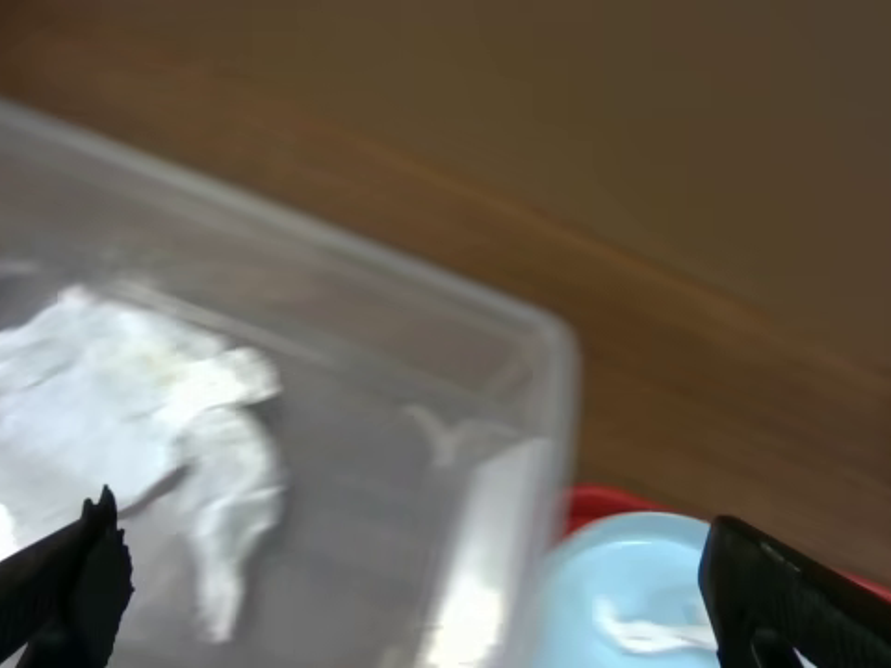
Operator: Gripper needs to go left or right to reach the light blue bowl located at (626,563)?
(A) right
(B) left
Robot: (A) right
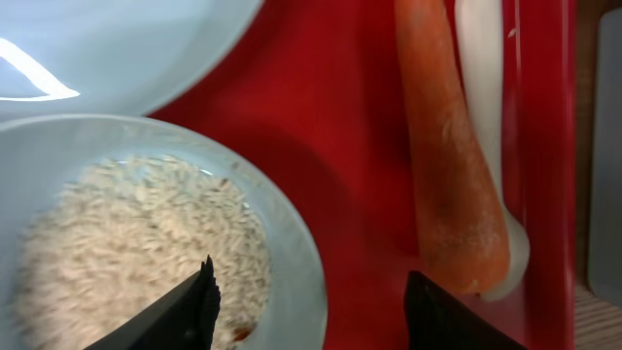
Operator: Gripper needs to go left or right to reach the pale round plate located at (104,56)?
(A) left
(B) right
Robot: (A) left
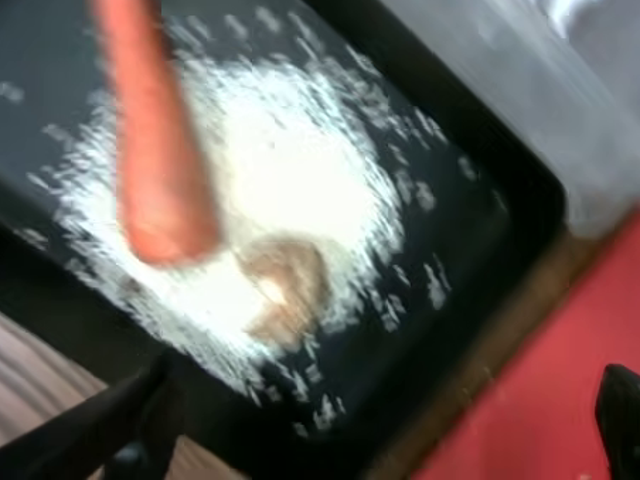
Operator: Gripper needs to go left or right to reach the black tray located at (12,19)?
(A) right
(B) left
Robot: (B) left
